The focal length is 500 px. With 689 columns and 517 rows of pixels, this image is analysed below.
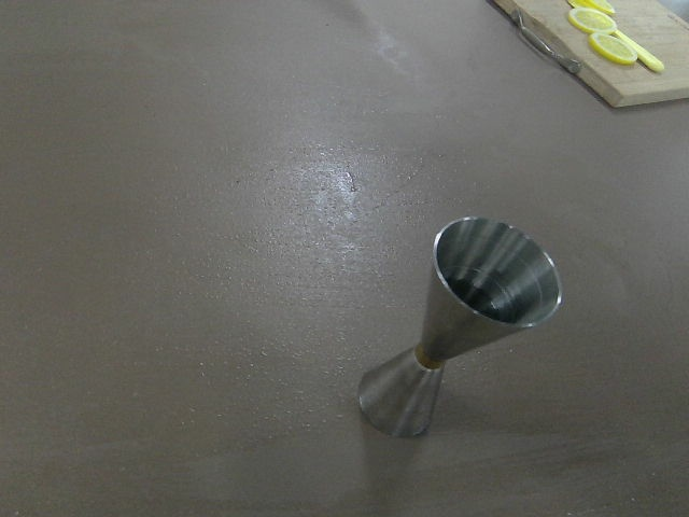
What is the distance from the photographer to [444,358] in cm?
21.2

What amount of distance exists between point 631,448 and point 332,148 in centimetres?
27.2

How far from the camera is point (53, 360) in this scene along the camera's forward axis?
0.759 feet

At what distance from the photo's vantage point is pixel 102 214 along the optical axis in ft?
0.944

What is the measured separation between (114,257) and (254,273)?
76 millimetres

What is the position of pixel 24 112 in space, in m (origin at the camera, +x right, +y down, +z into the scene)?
(-0.207, -0.096, 0.321)

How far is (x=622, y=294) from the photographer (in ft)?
1.169

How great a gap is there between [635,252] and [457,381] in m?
0.212

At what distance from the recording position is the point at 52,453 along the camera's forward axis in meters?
0.208

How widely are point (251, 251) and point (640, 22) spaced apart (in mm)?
679

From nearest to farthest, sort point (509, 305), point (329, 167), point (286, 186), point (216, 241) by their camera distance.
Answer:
point (509, 305) < point (216, 241) < point (286, 186) < point (329, 167)

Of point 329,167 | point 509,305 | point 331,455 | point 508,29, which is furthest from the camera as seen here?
point 508,29

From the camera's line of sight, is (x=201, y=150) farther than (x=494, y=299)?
Yes

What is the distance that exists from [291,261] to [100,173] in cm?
12.9

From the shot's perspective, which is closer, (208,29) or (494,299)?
(494,299)

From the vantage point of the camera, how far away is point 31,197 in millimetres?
283

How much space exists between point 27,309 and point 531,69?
51.8 cm

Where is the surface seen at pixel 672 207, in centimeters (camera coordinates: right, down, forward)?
(29.0, -4.8, 44.2)

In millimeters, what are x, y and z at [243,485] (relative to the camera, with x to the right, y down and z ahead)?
(-44, 98, 219)

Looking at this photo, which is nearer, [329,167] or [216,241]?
[216,241]

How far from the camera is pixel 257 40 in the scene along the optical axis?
442mm

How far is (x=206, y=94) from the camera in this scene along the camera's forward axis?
1.241ft

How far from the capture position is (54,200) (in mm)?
286
